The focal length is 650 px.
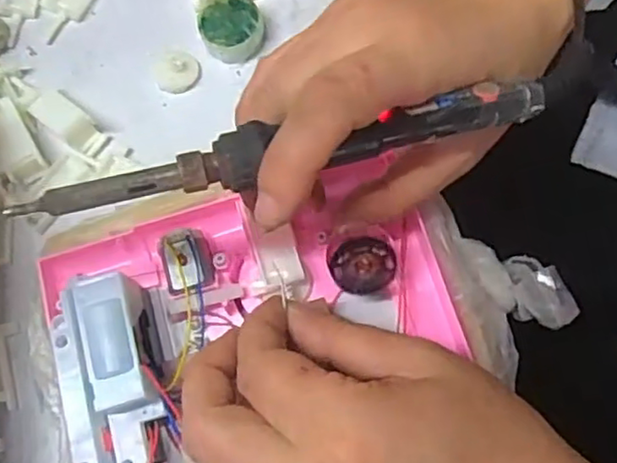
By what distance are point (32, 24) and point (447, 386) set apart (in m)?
0.296

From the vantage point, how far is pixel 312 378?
0.200 meters

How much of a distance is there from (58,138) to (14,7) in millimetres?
90

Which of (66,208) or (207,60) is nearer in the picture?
(66,208)

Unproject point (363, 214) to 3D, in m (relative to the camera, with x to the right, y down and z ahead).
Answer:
(0.021, -0.007, 0.253)

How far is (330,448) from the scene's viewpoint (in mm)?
189

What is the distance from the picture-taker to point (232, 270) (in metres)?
0.281

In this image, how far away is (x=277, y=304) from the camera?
0.804 ft

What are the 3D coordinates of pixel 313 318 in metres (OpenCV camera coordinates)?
(0.002, 0.032, 0.241)

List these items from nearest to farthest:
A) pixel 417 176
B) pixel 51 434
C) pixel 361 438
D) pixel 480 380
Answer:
pixel 361 438 → pixel 480 380 → pixel 417 176 → pixel 51 434

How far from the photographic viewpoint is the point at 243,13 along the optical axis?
1.098ft

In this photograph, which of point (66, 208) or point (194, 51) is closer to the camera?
point (66, 208)

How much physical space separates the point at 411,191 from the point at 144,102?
6.55 inches

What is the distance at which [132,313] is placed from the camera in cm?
24.5

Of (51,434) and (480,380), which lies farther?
(51,434)

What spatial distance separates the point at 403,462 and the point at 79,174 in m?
0.222

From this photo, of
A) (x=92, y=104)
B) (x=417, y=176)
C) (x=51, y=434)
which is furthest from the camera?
(x=92, y=104)

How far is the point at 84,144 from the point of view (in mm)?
331

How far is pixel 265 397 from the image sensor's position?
0.207 m

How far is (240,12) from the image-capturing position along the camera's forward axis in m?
0.335

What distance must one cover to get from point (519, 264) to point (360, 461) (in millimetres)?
139

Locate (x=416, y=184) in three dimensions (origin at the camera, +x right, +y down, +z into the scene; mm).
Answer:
(41, -18, 248)

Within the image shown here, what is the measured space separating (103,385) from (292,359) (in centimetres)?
7.5
